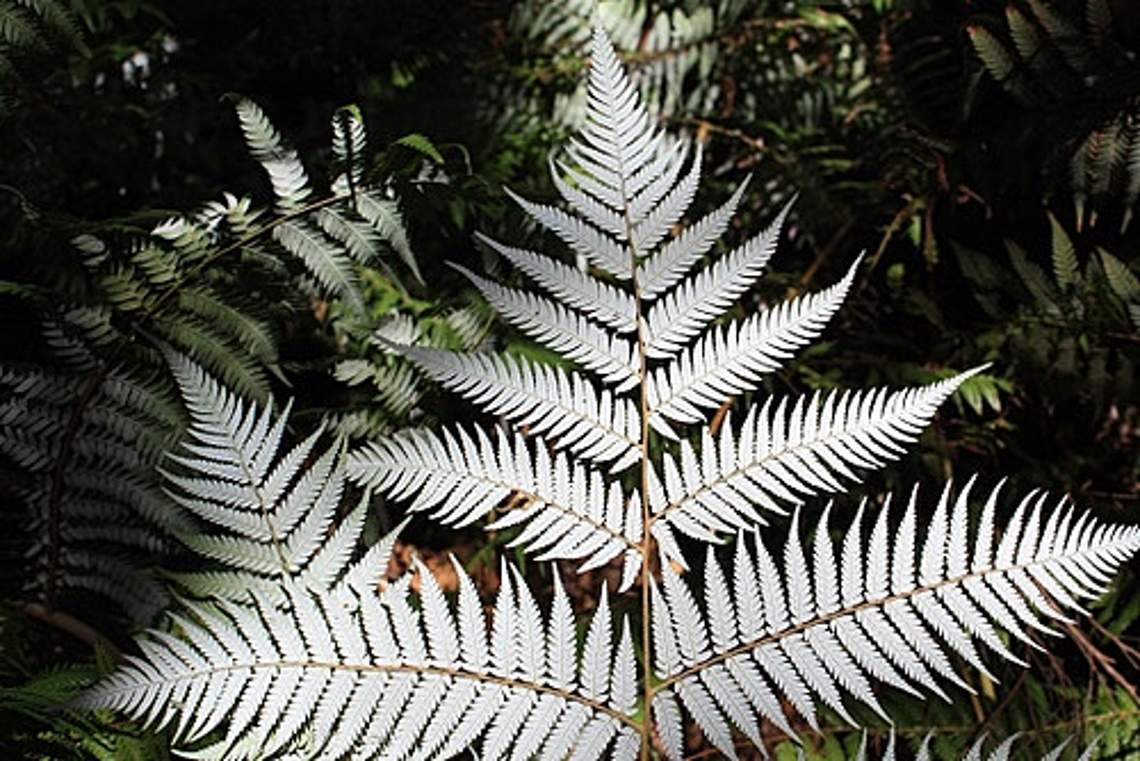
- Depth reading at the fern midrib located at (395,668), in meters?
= 1.1
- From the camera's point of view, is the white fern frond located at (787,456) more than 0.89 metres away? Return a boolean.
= true
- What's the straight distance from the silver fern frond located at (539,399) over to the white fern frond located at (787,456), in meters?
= 0.2
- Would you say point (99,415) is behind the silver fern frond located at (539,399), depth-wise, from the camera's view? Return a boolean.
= true
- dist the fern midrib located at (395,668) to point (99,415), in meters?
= 0.5
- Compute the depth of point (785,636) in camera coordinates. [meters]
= 1.1
